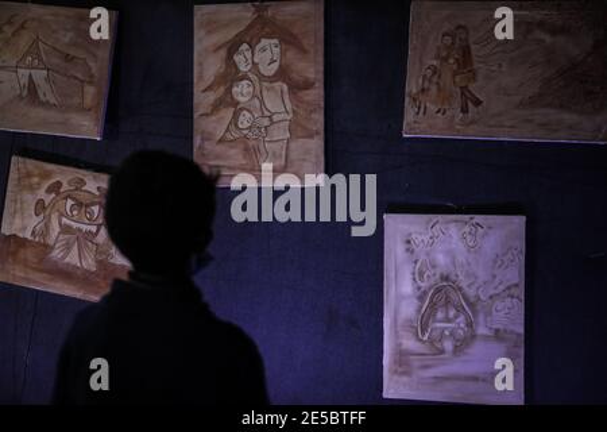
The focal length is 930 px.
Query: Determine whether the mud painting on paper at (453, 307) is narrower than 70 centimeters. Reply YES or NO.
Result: YES
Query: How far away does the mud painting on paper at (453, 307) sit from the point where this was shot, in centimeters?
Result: Depth: 252 centimeters.
